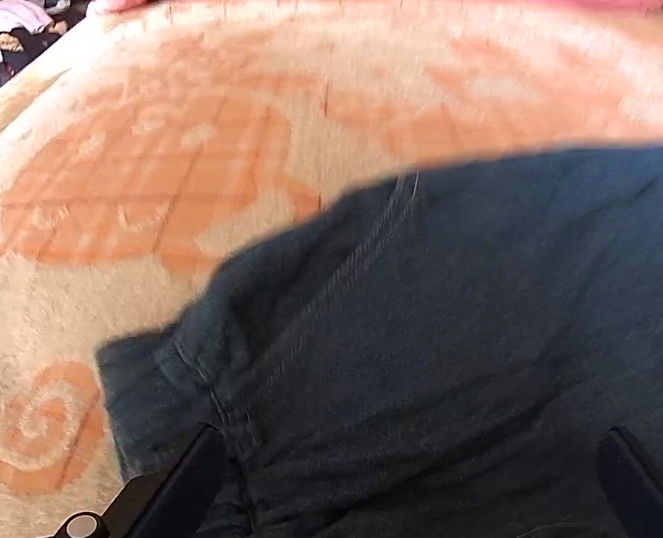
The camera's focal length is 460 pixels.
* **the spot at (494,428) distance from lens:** 11cm
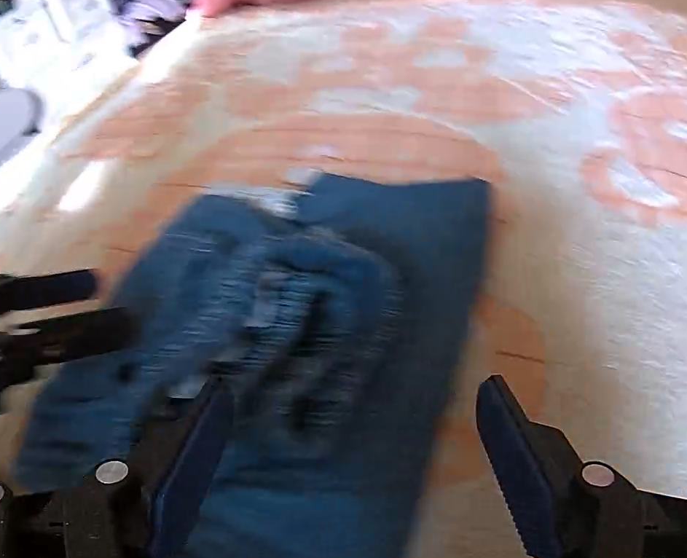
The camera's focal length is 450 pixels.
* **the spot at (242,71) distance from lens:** 56cm
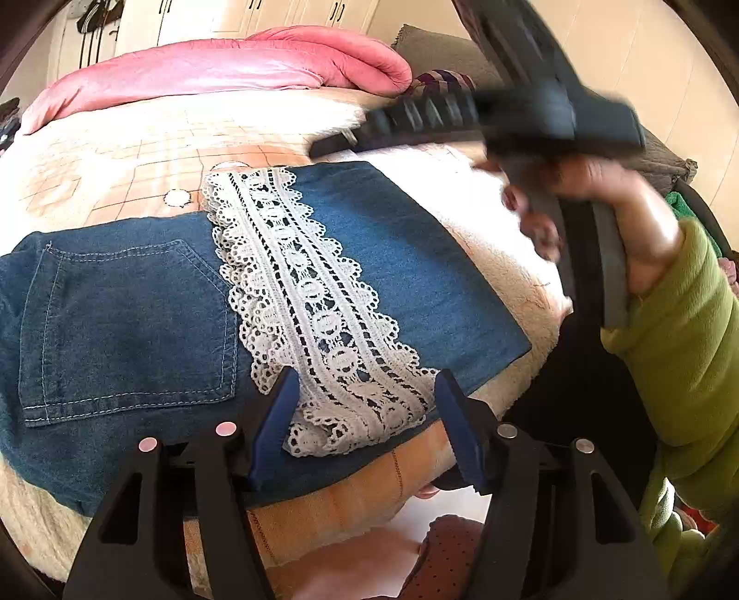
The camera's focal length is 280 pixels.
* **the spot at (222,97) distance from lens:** 47cm
